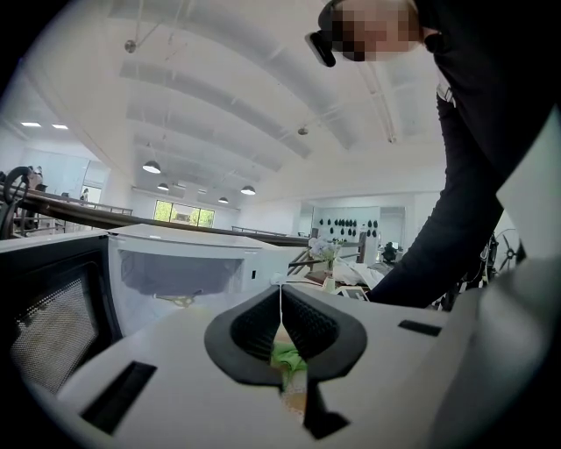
Where along the depth axis is the surface at [217, 226], counting from the camera, in feet? No need to be exact. Answer in JSON. -> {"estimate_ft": 19}
How far apart are the surface at [337, 162] and the surface at [263, 215] in real space, point to point, in feet? No need to be exact. Answer in JSON. -> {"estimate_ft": 11}
From the viewpoint of this shot, is the surface at [263, 215] under 40 feet away? Answer in JSON. -> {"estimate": true}
the surface at [337, 162] further from lens than the surface at [259, 251]
Answer in JSON. -> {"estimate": true}
